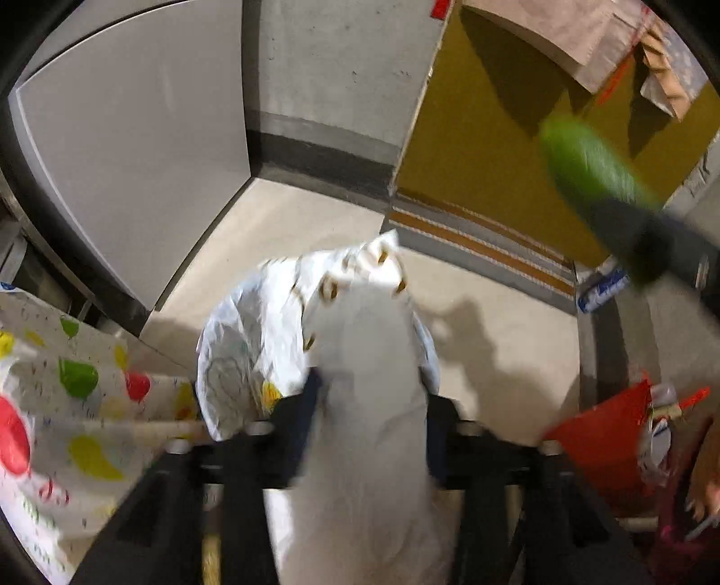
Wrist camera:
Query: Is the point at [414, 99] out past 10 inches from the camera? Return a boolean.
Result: true
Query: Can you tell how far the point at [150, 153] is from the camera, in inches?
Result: The camera is 12.9 inches from the point at [150, 153].
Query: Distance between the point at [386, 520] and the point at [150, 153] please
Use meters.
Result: Straight line: 0.581 meters.
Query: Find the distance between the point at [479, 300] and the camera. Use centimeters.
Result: Close to 69.3 centimeters.
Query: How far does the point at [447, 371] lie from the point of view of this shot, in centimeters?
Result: The camera is 58.8 centimeters from the point at [447, 371].
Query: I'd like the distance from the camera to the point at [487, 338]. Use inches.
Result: 25.4 inches, roughly.
